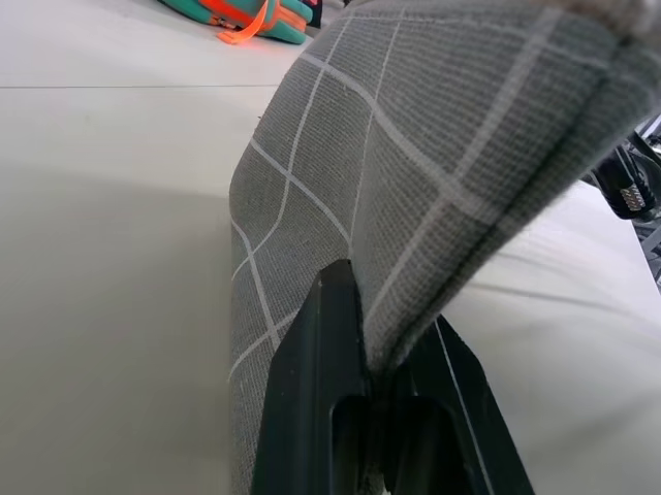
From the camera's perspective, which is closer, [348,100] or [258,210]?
[348,100]

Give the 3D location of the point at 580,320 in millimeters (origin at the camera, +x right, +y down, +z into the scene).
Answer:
(168, 48, 268)

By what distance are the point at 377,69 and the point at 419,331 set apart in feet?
0.186

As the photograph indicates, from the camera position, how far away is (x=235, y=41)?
47.7 centimetres

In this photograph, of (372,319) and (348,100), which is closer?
(372,319)

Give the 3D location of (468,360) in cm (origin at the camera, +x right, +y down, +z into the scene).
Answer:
(2.1, 1.7, 6.2)

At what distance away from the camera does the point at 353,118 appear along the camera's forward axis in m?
0.100

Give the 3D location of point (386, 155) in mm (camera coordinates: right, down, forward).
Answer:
(10, -16, 70)

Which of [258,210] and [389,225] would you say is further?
[258,210]

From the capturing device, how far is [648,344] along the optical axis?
27.8 cm

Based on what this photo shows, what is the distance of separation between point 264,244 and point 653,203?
0.384 feet

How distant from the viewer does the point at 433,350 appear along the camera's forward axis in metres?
0.062

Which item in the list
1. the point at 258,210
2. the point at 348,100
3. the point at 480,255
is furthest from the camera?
the point at 258,210

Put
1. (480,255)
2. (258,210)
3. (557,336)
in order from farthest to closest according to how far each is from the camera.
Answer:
(557,336), (258,210), (480,255)

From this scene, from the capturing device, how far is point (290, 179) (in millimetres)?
125

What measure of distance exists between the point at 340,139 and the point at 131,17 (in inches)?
17.04

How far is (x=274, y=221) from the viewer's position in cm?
13.2

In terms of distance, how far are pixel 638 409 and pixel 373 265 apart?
9.00 inches

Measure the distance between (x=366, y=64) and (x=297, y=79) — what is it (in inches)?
1.53

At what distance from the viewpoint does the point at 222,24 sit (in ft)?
1.662

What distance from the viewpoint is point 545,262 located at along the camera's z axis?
32.2 cm

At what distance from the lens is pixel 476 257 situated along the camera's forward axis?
58 millimetres
